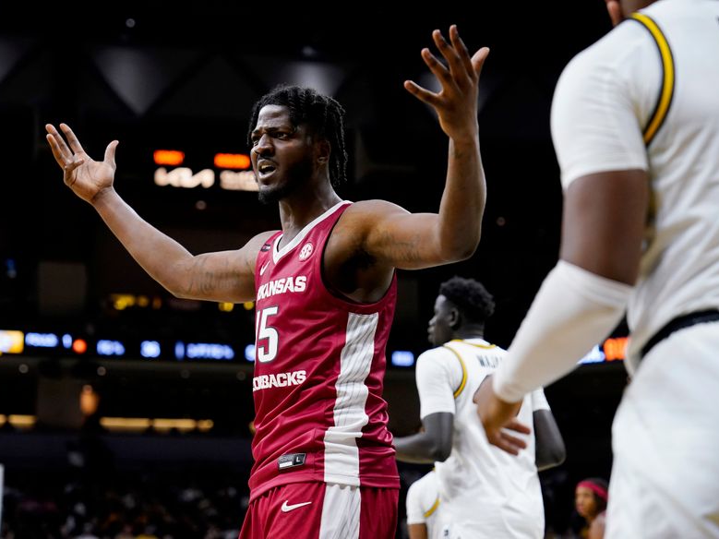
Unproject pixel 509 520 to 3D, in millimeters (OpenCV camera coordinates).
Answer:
(655, 1099, 4217)

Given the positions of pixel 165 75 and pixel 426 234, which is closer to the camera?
pixel 426 234

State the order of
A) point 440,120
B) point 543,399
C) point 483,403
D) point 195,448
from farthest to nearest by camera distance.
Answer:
point 195,448
point 543,399
point 440,120
point 483,403

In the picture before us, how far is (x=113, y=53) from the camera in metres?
16.0

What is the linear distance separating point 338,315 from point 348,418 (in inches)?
12.7

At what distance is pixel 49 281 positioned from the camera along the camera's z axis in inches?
778

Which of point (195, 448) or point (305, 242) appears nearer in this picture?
point (305, 242)

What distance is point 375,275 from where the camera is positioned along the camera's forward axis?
3053mm

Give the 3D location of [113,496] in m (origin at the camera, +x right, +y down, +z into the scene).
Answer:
(-4.17, 3.85, 16.35)

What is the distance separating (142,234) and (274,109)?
30.0 inches

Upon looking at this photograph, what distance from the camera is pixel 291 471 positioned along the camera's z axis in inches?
116

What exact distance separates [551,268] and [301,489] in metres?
19.8

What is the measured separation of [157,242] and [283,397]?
102 centimetres

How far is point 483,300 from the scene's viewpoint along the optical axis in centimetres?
487

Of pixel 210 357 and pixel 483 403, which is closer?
pixel 483 403

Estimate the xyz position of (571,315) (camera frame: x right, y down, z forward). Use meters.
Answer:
(0.36, 0.08, 1.63)

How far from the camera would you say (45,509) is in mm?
15051

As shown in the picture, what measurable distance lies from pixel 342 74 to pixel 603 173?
15.1 m

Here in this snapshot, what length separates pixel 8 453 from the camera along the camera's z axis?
18.2m

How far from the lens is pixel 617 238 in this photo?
1.61 m

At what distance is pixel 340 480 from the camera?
2.92m

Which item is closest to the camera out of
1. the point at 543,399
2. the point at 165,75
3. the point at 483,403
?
the point at 483,403

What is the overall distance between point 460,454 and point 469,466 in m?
0.08
